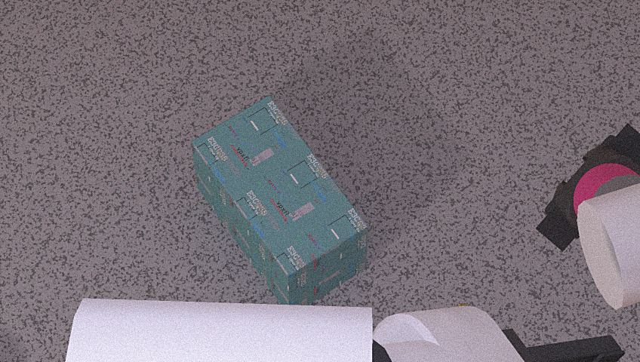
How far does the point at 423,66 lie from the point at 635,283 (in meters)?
0.479

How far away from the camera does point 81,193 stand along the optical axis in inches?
54.52

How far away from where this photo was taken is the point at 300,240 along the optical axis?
128.1cm

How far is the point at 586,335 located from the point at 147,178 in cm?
35.1

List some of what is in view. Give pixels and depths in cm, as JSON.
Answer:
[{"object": "box", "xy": [280, 204], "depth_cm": 129.3}]

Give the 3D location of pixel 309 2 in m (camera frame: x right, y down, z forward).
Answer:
(-0.009, -0.143, 1.457)

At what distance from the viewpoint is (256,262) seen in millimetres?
1342

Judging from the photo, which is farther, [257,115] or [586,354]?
[257,115]

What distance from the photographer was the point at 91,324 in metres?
0.717

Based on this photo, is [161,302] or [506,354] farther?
[506,354]

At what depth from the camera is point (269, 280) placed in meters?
1.335

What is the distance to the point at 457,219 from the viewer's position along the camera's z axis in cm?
137.6

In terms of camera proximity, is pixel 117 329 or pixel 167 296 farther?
pixel 167 296

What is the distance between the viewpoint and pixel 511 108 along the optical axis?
4.647 feet

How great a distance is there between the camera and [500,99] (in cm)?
142.0

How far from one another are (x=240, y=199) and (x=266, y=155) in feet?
0.128

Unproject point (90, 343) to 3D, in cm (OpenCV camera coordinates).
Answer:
(-8.9, 6.3, 70.9)

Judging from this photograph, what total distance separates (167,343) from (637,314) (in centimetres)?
69.9
